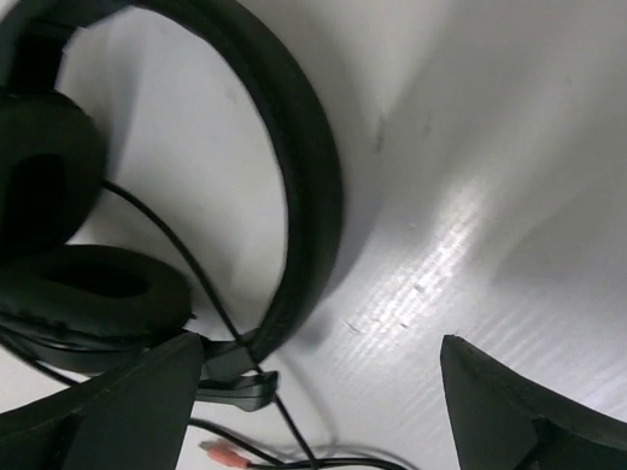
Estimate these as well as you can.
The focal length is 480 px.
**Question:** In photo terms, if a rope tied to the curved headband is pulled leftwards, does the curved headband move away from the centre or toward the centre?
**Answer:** away from the centre

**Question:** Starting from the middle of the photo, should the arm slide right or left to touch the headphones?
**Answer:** left

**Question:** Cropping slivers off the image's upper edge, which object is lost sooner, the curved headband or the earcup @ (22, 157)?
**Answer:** the curved headband

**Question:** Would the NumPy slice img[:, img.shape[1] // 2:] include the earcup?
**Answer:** no

